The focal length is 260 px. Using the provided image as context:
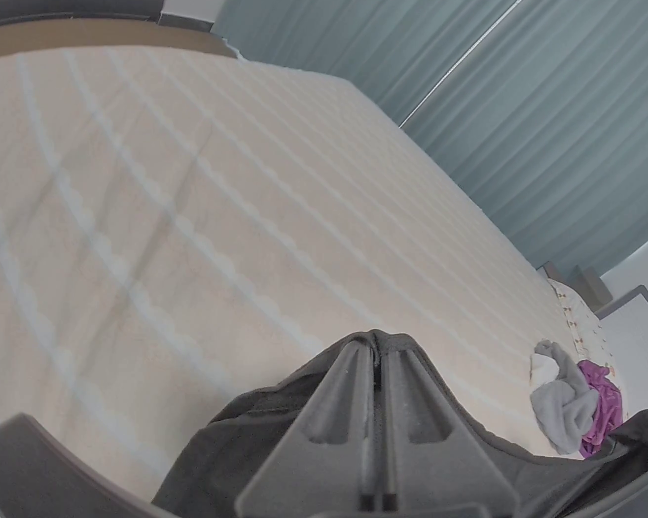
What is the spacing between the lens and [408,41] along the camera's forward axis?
3.280ft

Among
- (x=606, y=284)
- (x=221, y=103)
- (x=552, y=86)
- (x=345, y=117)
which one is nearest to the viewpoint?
(x=221, y=103)

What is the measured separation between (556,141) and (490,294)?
113.5 cm

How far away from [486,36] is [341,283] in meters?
1.448

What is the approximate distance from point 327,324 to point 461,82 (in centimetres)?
140.2

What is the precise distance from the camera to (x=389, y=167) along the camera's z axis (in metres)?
0.631

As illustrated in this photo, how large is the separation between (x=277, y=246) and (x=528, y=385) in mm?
549

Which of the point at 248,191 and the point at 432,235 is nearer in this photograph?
the point at 248,191

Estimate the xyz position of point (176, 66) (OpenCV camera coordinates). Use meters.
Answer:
(-0.287, -0.327, 0.360)

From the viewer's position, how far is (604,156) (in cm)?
78.4

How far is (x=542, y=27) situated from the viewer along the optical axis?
0.625 meters

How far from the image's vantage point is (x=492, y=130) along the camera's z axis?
3.445 ft

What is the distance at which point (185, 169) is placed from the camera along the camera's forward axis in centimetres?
27.2

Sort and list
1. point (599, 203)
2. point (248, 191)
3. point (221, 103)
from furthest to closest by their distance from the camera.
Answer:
point (599, 203)
point (221, 103)
point (248, 191)

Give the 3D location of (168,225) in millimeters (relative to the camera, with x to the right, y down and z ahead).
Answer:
(-148, -26, 230)

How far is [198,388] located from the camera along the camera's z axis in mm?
178

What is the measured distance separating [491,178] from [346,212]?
1249 mm

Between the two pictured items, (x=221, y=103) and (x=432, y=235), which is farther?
(x=432, y=235)

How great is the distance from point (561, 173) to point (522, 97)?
0.491 m

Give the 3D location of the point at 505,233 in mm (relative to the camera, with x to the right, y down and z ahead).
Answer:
(1103, -123, 1316)

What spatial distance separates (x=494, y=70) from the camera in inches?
34.56

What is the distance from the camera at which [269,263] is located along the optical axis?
0.274m

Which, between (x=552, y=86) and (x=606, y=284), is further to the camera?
(x=606, y=284)
